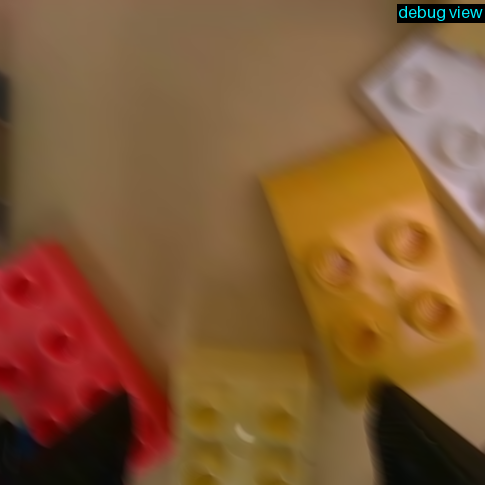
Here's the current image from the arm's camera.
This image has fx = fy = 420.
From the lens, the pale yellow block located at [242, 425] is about 9.6 centimetres away.
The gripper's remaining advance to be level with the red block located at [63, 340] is 1.6 centimetres.
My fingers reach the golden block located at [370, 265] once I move 2.6 centimetres to the right, 3.1 centimetres up and 1.2 centimetres forward.
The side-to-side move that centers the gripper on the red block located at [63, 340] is 4.9 centimetres to the left.
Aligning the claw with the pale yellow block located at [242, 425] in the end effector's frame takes 0.3 centimetres to the left and 0.5 centimetres down.
